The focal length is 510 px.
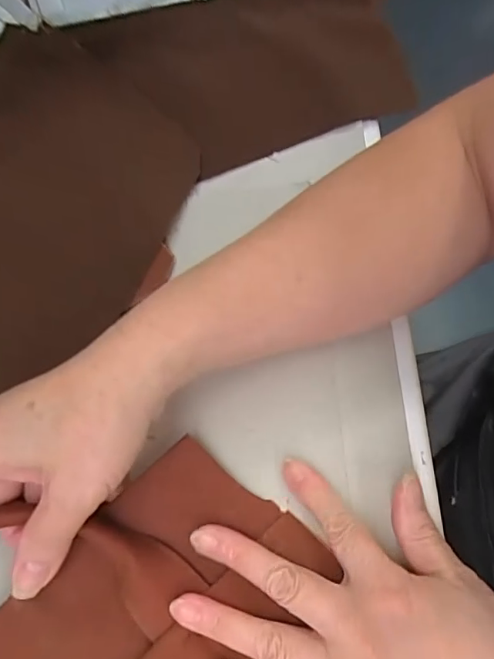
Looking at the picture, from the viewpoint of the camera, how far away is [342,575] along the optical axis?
231 mm

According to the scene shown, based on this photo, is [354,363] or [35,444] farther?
[354,363]

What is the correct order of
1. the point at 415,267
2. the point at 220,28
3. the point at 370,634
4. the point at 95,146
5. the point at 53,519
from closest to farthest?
the point at 370,634 < the point at 53,519 < the point at 415,267 < the point at 95,146 < the point at 220,28

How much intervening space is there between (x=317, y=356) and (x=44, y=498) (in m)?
0.150

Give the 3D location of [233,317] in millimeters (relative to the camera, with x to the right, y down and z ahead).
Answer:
(-5, -3, 242)

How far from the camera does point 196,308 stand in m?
0.237

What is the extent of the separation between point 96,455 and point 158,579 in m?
0.075

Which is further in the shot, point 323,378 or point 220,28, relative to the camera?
point 220,28

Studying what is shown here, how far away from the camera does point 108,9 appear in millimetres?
367

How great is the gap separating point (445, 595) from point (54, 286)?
28.3 centimetres

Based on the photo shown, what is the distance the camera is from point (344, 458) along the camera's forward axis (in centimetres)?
26.4

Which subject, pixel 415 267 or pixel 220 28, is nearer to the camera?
pixel 415 267

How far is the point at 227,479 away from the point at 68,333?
15.3 cm

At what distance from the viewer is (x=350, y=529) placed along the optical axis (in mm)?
231

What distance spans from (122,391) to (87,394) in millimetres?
14

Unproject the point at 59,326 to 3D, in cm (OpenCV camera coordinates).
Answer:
(-11.8, 0.2, 34.3)

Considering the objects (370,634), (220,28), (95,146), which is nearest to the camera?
(370,634)

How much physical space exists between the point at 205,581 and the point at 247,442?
0.075 meters

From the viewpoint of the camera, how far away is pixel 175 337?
23.2cm

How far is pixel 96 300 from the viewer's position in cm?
35.1

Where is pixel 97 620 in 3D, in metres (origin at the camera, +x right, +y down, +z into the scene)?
(-0.070, 0.140, 0.236)

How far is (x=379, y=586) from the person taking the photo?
0.682 ft

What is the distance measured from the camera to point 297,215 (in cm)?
25.6
